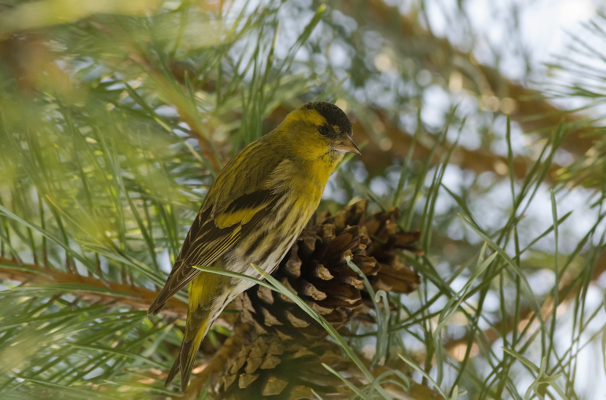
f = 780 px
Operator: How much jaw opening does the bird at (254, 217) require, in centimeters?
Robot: about 3.7 cm
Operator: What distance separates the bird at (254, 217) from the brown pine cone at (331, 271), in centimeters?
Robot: about 6.0 cm
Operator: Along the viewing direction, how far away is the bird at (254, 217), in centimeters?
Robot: about 29.4 cm
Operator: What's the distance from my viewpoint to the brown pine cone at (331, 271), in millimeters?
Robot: about 243 mm
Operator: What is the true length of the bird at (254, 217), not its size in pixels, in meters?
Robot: about 0.121 m
